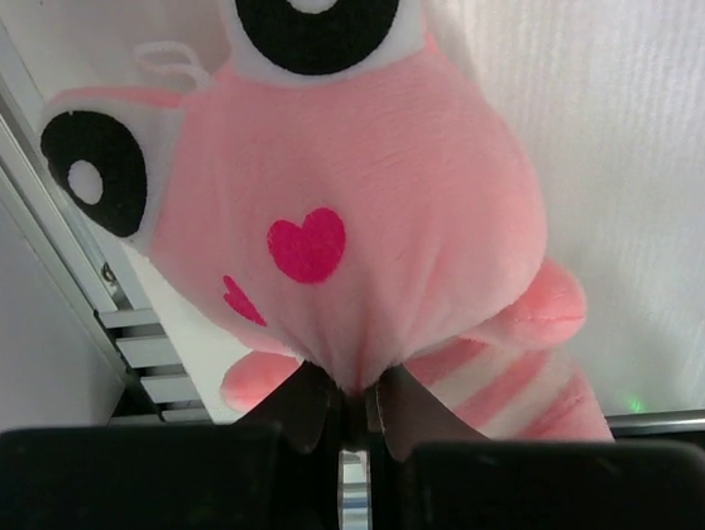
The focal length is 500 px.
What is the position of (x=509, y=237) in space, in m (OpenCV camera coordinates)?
(0.032, -0.006, 0.101)

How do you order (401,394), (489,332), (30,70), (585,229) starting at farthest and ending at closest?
(585,229) > (30,70) > (489,332) > (401,394)

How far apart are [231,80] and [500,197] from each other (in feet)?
0.190

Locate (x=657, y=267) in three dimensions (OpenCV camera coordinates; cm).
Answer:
(11.8, 0.1, 18.9)

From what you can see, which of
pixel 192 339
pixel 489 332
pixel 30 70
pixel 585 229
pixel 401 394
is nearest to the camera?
pixel 401 394

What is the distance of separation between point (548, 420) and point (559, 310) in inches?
1.65

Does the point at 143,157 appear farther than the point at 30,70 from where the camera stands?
No

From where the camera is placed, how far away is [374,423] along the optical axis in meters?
0.078

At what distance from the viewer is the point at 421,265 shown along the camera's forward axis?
0.096 m

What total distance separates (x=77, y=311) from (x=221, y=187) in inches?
7.32

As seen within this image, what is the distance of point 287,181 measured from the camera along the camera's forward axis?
9.5 cm

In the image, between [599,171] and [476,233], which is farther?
[599,171]

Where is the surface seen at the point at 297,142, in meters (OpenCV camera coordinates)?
(-0.010, -0.023, 0.093)

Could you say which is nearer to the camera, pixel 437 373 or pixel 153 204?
pixel 153 204

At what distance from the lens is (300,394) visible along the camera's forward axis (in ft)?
0.301

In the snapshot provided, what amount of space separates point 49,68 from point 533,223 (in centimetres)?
14.9

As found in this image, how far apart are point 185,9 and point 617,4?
121 mm

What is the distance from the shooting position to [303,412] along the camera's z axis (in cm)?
8.3

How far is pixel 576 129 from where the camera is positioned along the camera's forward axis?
158 mm

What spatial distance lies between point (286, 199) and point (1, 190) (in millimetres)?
170

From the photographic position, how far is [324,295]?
9.8 centimetres

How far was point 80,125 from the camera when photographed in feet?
0.339

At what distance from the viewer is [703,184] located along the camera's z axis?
0.168m
